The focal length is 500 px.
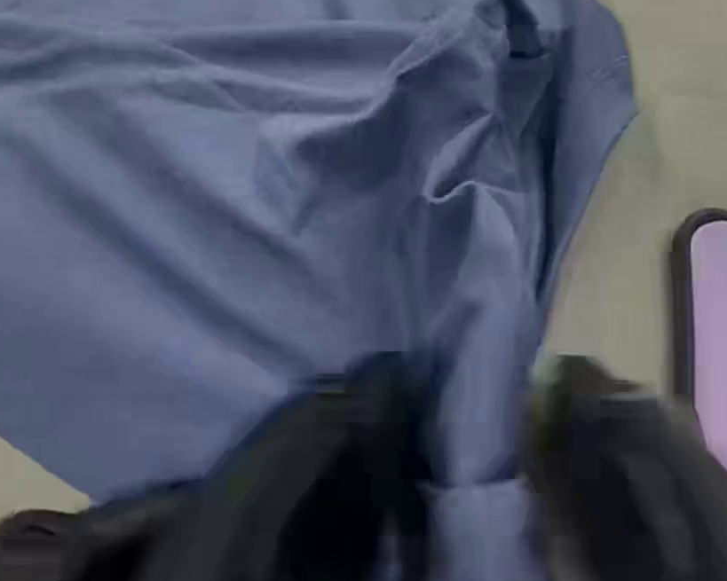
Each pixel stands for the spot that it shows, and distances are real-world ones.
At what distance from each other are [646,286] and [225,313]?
0.114 metres

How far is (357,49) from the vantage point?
0.505 feet

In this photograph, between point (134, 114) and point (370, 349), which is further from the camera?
point (134, 114)

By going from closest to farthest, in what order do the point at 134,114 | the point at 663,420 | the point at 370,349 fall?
1. the point at 663,420
2. the point at 370,349
3. the point at 134,114

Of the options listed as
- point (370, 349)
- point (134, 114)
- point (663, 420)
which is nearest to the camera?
point (663, 420)

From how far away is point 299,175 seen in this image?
0.136 m

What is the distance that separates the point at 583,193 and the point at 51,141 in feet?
0.565

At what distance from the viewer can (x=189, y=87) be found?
15.4 cm

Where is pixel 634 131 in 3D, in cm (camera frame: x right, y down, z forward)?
(9.1, -5.1, 14.6)

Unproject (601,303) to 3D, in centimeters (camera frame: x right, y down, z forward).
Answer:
(6.3, 0.6, 12.7)

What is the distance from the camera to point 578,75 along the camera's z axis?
14.0 centimetres

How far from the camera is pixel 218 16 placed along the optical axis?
173 mm

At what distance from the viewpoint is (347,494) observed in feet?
0.277

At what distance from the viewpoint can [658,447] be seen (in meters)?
0.071

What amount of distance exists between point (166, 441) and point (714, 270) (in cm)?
15.3

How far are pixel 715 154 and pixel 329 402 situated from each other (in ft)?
0.484

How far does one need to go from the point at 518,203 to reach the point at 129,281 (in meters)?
0.108

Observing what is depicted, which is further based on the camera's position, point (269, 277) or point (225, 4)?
point (225, 4)

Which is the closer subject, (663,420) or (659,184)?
(663,420)

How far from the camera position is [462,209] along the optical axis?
0.120 metres

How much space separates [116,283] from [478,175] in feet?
0.342

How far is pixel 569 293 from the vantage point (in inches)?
5.10

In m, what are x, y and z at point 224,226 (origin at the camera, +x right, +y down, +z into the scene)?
(-0.038, -0.016, 0.136)
